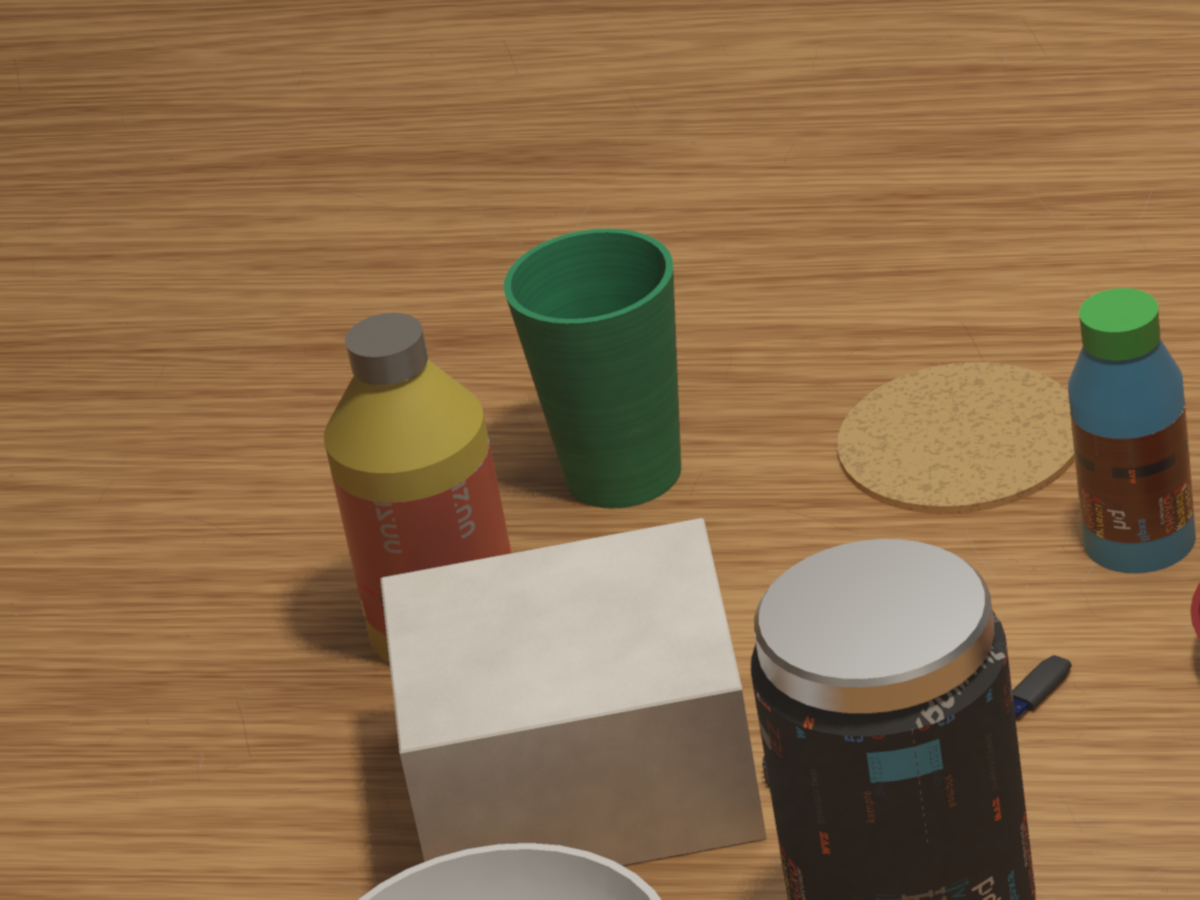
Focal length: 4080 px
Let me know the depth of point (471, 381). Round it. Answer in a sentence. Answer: The camera is 6 feet from point (471, 381).
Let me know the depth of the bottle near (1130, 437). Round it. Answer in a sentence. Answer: The camera is 5 feet from the bottle near (1130, 437).
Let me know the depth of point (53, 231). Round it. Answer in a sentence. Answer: The camera is 6 feet from point (53, 231).
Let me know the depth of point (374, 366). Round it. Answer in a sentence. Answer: The camera is 5 feet from point (374, 366).
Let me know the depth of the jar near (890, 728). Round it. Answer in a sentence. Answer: The camera is 4 feet from the jar near (890, 728).
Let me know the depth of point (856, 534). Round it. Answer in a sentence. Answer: The camera is 5 feet from point (856, 534).
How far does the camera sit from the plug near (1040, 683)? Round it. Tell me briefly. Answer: Roughly 5 feet.
